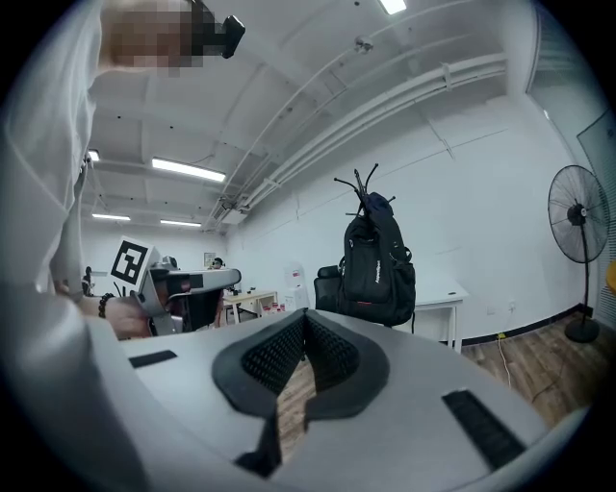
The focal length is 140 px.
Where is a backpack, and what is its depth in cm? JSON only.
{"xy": [377, 285], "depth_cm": 53.3}
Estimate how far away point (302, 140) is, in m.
2.539
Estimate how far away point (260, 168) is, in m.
2.623
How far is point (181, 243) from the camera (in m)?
4.189
